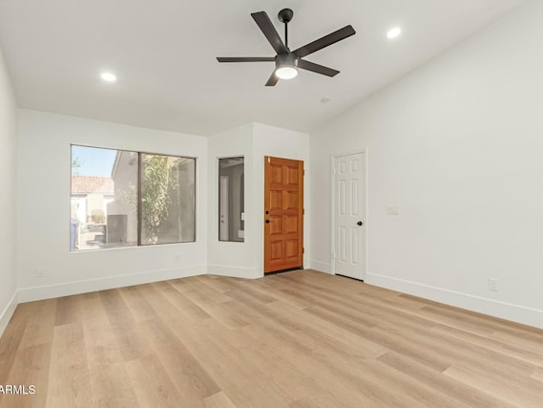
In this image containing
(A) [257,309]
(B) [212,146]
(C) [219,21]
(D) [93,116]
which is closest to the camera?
(C) [219,21]

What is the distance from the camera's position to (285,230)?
17.6 feet

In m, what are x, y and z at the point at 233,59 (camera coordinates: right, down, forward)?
(-0.36, -1.35, 2.58)

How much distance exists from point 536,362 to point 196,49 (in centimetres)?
438

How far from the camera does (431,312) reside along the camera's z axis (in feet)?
11.0

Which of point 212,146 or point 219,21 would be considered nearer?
point 219,21

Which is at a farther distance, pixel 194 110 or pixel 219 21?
pixel 194 110

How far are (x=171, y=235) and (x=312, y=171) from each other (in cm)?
304

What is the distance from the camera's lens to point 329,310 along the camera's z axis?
3.45 meters

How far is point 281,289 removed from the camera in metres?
4.25

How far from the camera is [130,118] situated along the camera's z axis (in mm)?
4301

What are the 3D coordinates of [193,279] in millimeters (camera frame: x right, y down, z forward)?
(-1386, 1336, 4879)

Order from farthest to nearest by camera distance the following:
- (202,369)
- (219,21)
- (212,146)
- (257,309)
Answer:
1. (212,146)
2. (257,309)
3. (219,21)
4. (202,369)

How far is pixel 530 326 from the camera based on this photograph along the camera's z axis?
297 cm

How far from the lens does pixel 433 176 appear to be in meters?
3.82

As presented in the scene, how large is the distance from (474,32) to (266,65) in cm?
265

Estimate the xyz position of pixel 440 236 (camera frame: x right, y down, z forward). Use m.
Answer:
(2.31, 0.44, 3.74)

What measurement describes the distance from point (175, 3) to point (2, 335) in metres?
3.61

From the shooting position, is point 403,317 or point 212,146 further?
point 212,146

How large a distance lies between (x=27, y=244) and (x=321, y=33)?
465cm

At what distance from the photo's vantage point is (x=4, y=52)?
275cm

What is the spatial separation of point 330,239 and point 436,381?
10.9 ft

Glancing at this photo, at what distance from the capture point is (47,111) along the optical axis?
153 inches
